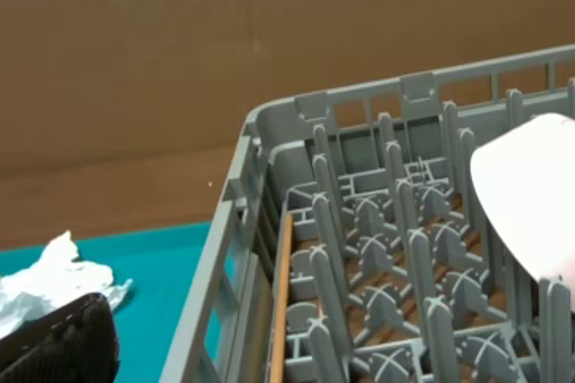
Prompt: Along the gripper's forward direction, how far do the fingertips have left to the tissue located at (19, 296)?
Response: 0.221 metres.

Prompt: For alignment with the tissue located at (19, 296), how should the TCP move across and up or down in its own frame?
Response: Left by 0.254 metres / down by 0.197 metres.

